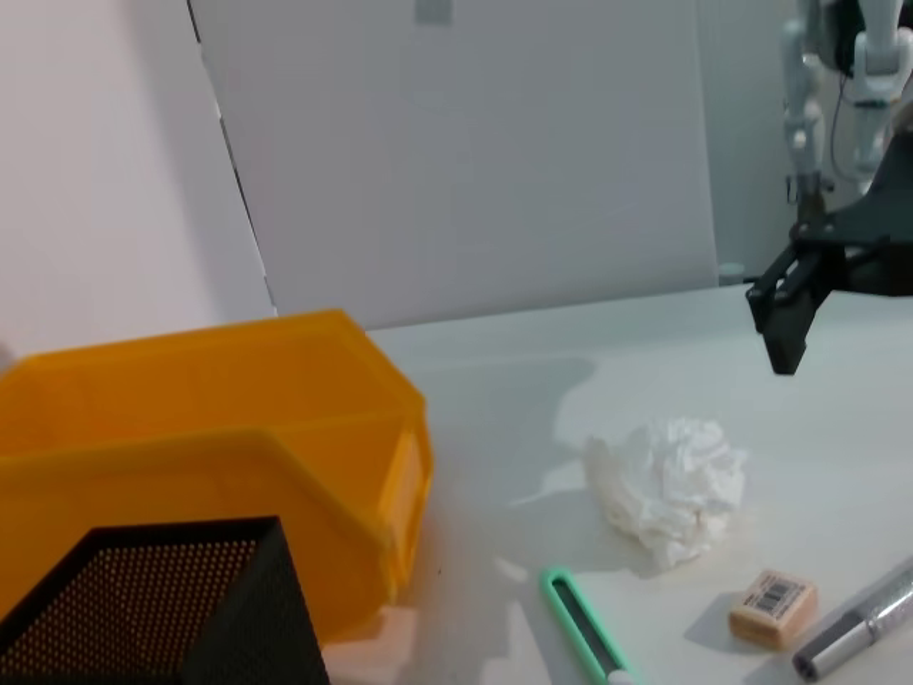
Measured from the camera, the pen holder is 30.9 cm away.
Side to side, the width of the paper ball is about 6.9 cm.
